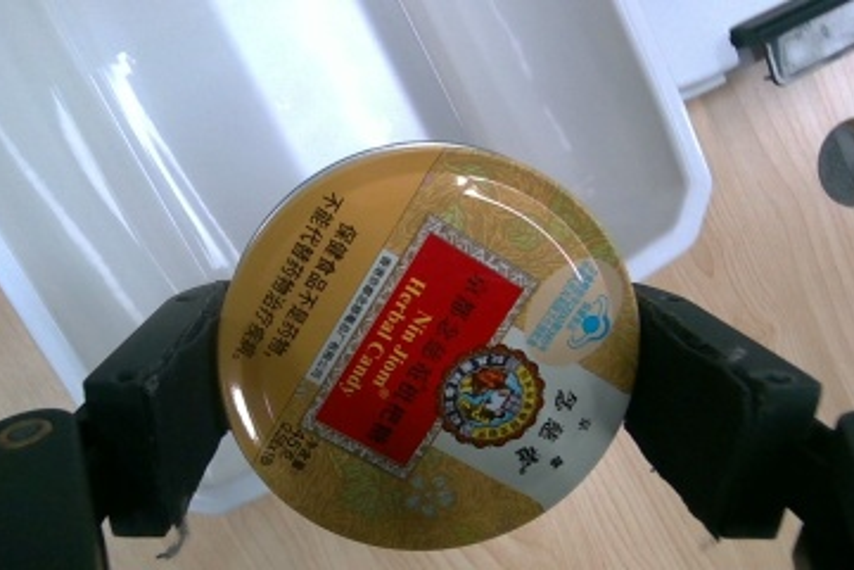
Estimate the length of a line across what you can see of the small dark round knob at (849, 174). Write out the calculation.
Real size ≈ 4.6 cm
Edge pixels: (849, 119), (849, 205)
Size in the image = 205 - 119 = 86 px
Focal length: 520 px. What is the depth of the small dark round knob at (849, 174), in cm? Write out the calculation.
Depth = focal length * real size / size in the image = 520 * 4.6 / 86 = 27.8 cm
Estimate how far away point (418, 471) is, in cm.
8.5
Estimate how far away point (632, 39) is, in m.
0.206
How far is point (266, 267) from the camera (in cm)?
8.0
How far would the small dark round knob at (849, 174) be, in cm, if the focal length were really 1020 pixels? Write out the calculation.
Depth = focal length * real size / size in the image = 1020 * 4.6 / 86 = 54.6 cm
